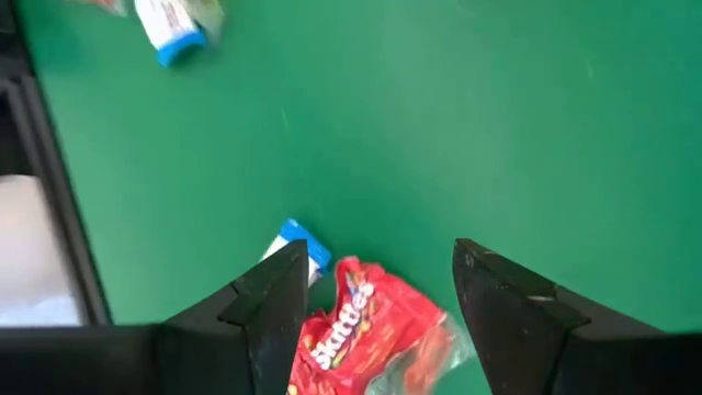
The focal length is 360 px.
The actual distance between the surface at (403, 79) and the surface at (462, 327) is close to 0.159 meters.
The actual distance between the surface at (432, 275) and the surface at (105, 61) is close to 0.263 meters.
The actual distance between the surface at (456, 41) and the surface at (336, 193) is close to 0.121 meters.
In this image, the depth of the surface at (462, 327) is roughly 0.221 meters.
